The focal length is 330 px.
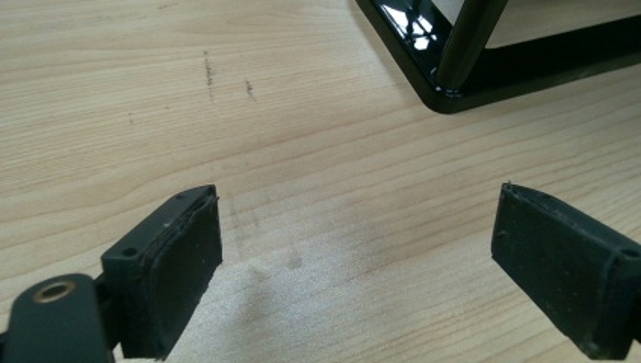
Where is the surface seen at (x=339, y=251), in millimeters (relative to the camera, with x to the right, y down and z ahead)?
(8, 30, 139)

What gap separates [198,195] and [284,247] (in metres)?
0.06

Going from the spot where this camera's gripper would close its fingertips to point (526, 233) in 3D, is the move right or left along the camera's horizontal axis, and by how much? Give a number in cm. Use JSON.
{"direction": "right", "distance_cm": 4.1}

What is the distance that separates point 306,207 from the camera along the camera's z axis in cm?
14.9

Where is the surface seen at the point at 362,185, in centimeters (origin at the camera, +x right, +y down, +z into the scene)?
(1.9, 0.2, 15.5)

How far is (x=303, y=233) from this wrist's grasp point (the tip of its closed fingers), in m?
0.04

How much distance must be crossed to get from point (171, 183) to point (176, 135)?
1.12 inches

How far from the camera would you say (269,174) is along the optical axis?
157mm

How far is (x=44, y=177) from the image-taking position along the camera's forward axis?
15.2cm

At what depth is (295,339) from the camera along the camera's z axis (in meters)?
0.12

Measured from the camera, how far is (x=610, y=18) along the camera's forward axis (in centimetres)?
20.6

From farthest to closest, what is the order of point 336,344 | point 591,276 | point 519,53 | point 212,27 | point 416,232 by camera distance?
point 212,27 → point 519,53 → point 416,232 → point 336,344 → point 591,276

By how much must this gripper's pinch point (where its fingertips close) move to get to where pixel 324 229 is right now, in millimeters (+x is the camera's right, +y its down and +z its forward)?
(-8, 13, 30)

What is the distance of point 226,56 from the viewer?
196mm

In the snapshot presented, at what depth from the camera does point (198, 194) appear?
0.282 feet

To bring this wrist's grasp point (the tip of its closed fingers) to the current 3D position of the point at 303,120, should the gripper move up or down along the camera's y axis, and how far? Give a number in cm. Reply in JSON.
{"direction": "up", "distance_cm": 4.0}

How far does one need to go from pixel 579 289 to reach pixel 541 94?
0.16 metres

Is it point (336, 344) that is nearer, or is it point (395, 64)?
point (336, 344)

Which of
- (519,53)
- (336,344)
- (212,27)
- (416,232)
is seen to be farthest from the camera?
(212,27)

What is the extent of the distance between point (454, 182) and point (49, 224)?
0.602 ft

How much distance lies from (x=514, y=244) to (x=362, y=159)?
0.286ft

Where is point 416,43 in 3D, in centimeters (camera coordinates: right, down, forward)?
(5.4, -7.9, 18.5)

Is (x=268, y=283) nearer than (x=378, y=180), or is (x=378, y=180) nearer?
(x=268, y=283)

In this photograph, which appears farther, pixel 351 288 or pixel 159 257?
pixel 351 288

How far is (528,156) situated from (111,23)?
260 mm

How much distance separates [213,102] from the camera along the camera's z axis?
0.584 ft

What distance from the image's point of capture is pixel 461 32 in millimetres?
145
